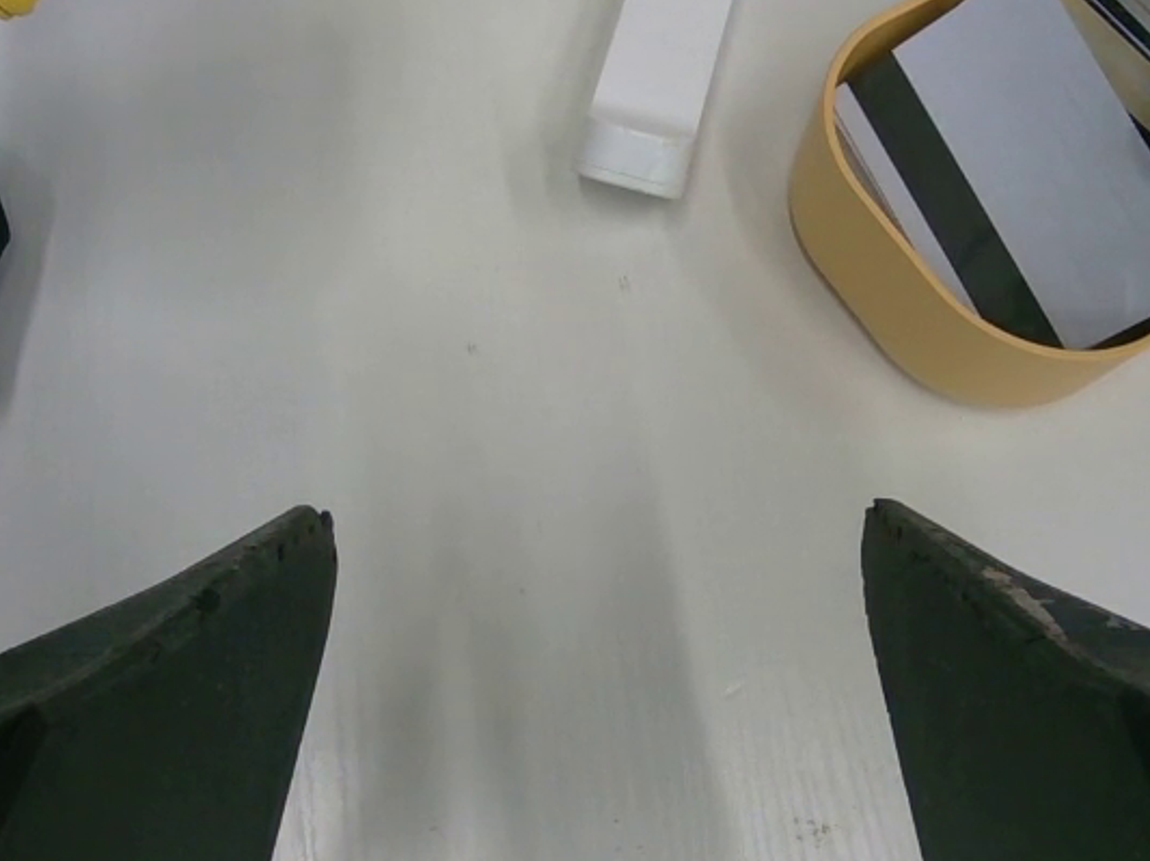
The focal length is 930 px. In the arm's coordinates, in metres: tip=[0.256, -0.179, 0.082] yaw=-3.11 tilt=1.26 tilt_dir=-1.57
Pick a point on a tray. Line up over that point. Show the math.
Tray: at (887, 311)
Where the gripper would land: (574, 607)
Error right in the image ≈ 0.074 m
Error up in the image ≈ 0.068 m
Image right, in the arm's axes = (cos(yaw), sin(yaw)) = (cos(-3.11), sin(-3.11)) = (-1.000, -0.032)
Image up, in the arm's axes = (-sin(yaw), cos(yaw)) = (0.032, -1.000)
Move = error right × image right + error up × image up = 0.074 × (-1.000, -0.032) + 0.068 × (0.032, -1.000) = (-0.072, -0.070) m
Target = tip + move = (0.256, -0.179) + (-0.072, -0.070) = (0.184, -0.249) m
Distance to move = √((-0.072)² + (-0.070)²) = 0.100 m
Lined up already (within 0.02 m)? 0.100 ≥ 0.02, so no
